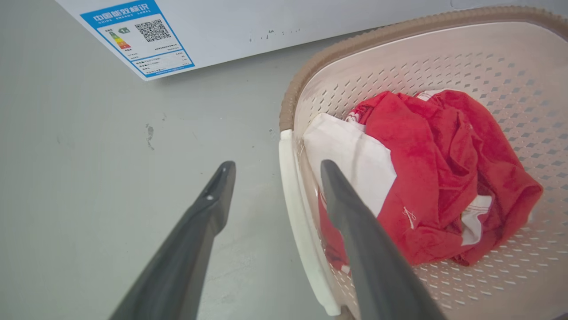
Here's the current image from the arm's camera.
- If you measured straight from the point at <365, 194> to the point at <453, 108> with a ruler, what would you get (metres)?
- 0.161 m.
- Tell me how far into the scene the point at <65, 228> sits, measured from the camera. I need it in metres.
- 0.285 m.
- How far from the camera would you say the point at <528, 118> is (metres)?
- 0.251 m.
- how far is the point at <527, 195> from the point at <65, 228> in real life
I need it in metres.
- 0.570 m.
